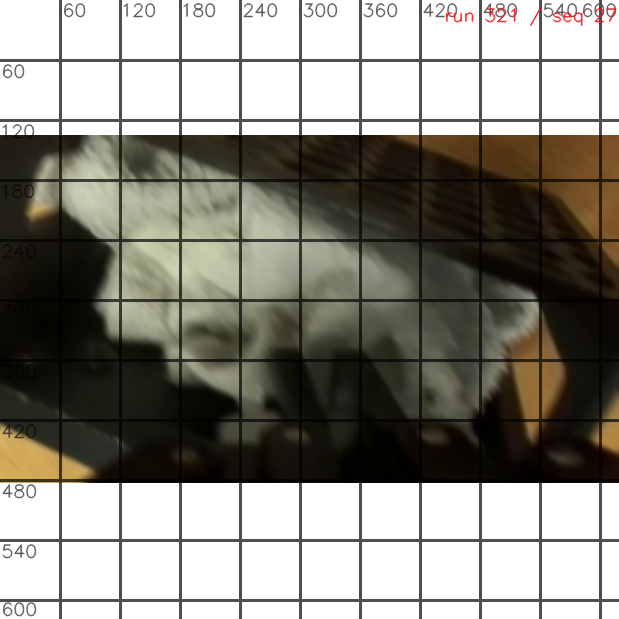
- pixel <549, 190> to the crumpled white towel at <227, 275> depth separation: 3.2 in
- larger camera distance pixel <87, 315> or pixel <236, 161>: Pixel <87, 315>
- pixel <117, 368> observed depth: 7.7 in
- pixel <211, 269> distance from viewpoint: 7.7 in
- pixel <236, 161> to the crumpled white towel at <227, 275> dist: 1.5 in
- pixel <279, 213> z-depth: 7.2 in
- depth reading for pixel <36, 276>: 7.7 in
